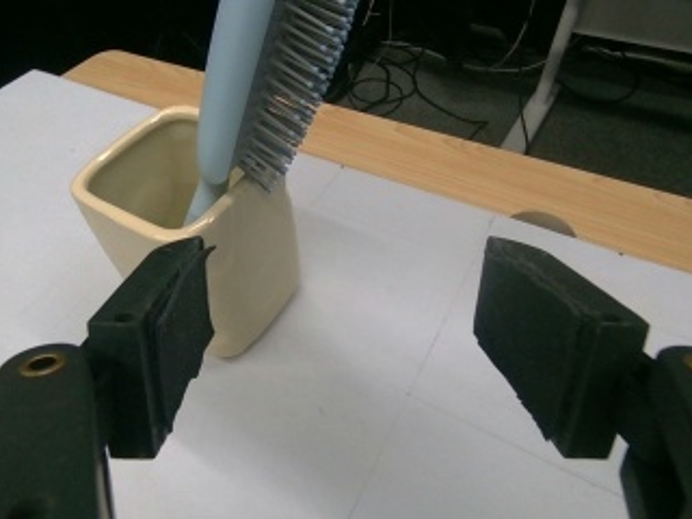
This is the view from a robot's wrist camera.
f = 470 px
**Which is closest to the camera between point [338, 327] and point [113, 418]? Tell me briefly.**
Point [113, 418], it seems.

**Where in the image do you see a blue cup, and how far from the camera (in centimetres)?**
I can't answer that: there isn't a blue cup in the photo.

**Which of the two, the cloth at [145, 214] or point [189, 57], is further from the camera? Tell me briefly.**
I can't spot any cloth.

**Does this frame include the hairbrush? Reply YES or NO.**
YES.

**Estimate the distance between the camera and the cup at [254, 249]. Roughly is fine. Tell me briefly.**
The cup at [254, 249] sits about 22 centimeters away.

